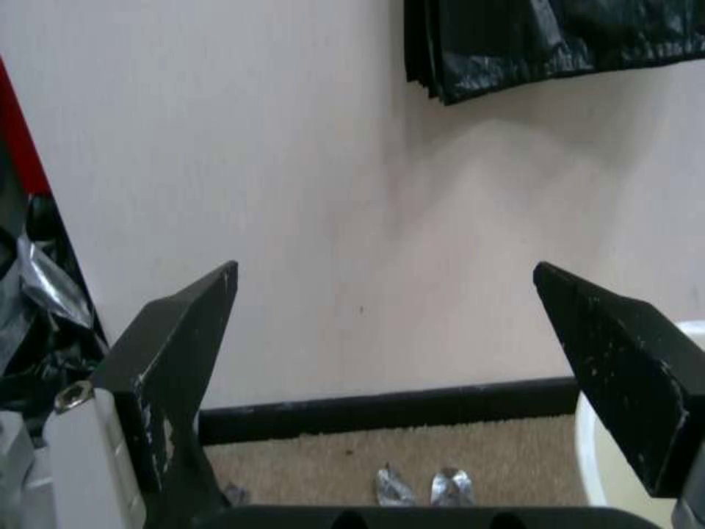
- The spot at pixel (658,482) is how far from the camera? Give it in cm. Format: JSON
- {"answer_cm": 7.5}
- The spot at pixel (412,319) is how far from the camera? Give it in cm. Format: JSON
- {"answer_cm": 48.7}
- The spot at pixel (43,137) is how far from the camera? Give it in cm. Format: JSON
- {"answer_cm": 40.5}
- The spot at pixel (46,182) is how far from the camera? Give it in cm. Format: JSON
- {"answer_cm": 45.3}
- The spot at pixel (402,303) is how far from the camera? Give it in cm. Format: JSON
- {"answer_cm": 47.9}
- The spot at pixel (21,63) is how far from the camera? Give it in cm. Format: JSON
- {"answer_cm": 37.9}
